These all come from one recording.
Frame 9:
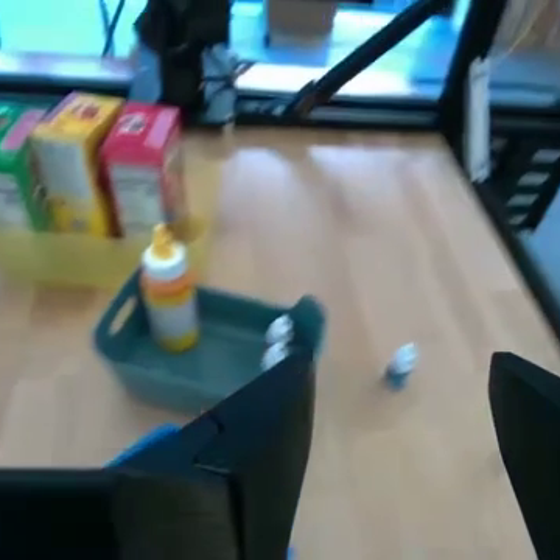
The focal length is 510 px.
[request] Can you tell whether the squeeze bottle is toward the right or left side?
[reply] left
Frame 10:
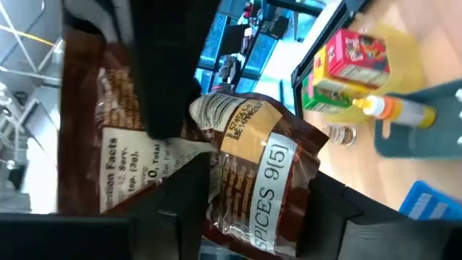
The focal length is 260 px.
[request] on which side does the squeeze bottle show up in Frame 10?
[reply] right
